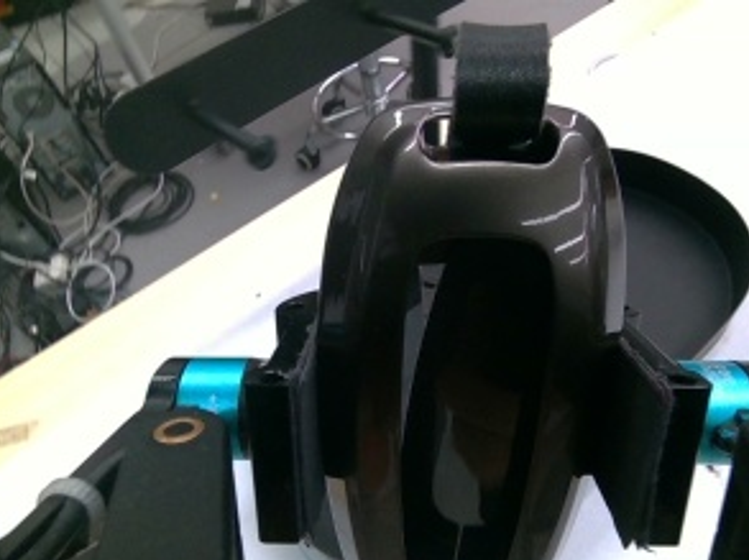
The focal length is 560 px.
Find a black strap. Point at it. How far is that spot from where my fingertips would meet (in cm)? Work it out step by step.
Where the fingertips would meet: pixel (443, 343), depth ≈ 11.4 cm
Black strap: pixel (502, 62), depth ≈ 7.3 cm
Forward = object depth - fingertip depth = 7.3 - 11.4 = -4.1 cm
Right of the fingertips ≈ 0.4 cm
Down from the fingertips ≈ -4.0 cm
Distance = √(forward² + right² + down²) = √((-4.1)² + 0.4² + (-4.0)²) = 5.7 cm
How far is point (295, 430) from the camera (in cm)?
7.2
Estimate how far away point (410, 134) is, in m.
0.077
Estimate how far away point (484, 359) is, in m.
0.082
